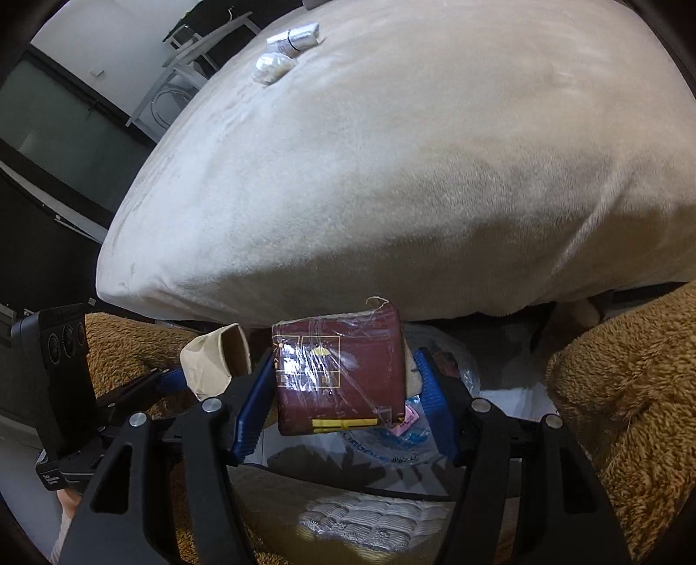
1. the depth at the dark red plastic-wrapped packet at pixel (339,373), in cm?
9.8
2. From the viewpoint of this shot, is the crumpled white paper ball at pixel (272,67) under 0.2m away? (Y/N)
N.
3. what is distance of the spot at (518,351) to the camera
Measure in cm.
43.1
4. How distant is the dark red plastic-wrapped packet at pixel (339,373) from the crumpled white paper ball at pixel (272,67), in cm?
34.6
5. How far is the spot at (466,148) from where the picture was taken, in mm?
112
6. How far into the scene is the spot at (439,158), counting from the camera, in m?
0.120
